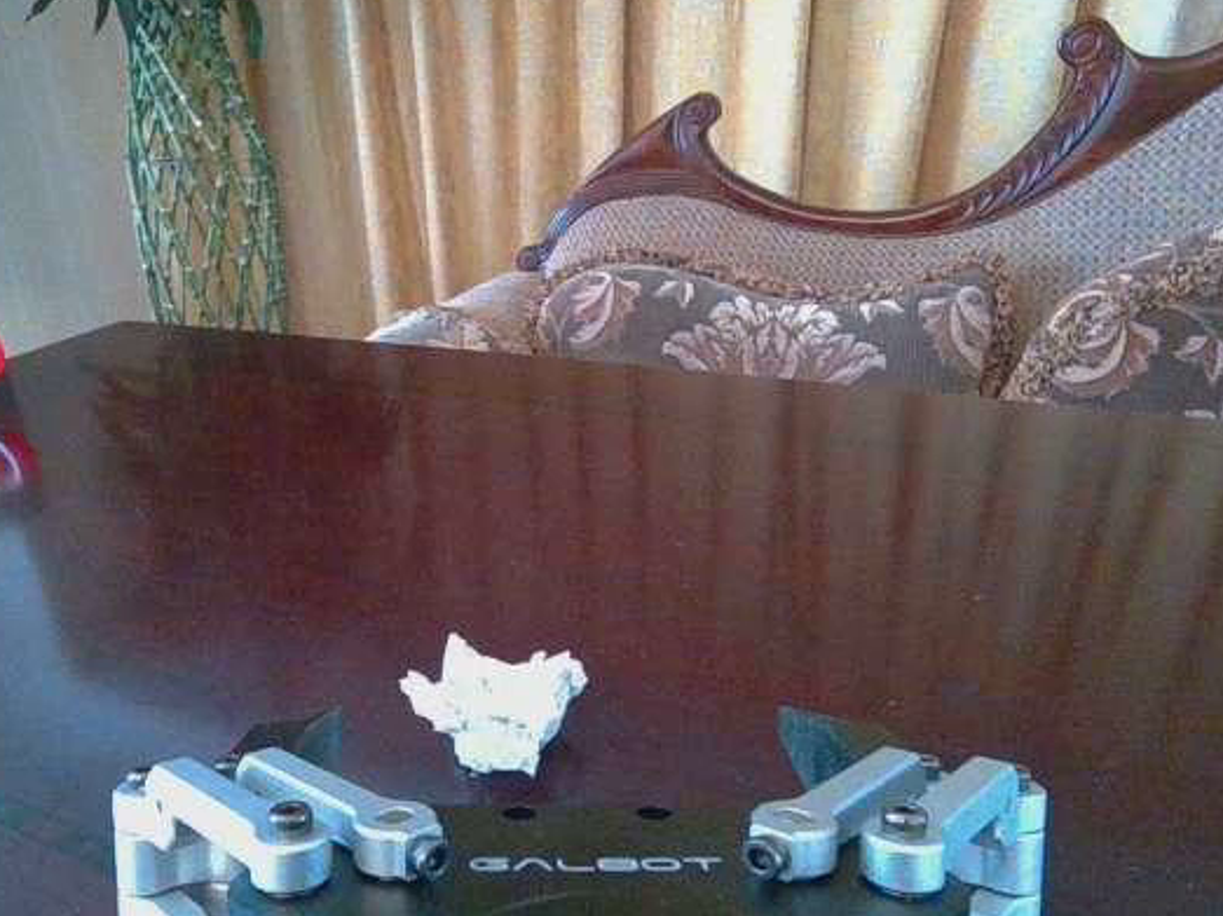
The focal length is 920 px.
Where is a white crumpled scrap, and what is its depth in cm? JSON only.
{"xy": [495, 701], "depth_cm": 22.5}
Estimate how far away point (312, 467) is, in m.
0.410
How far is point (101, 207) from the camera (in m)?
2.625
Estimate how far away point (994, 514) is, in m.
0.325
